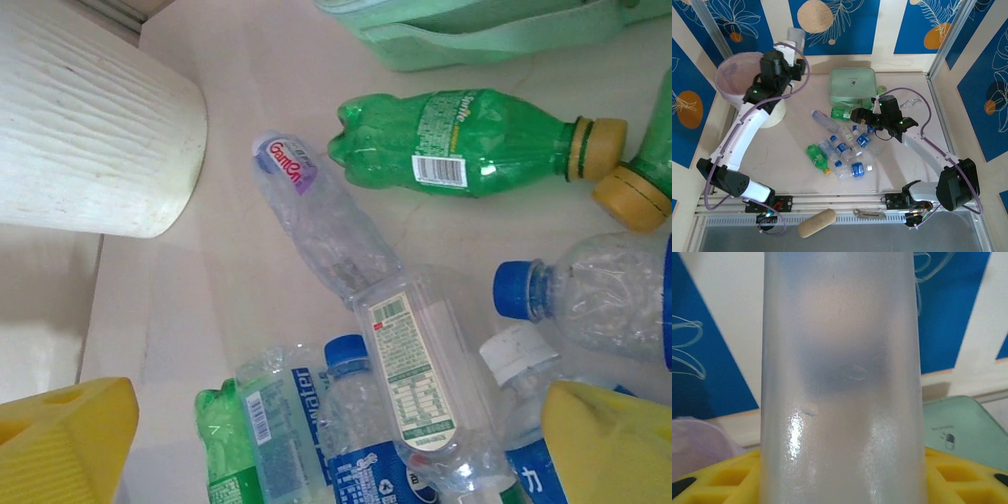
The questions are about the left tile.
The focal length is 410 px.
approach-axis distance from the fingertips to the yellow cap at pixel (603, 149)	12.0 cm
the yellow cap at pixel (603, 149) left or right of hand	right
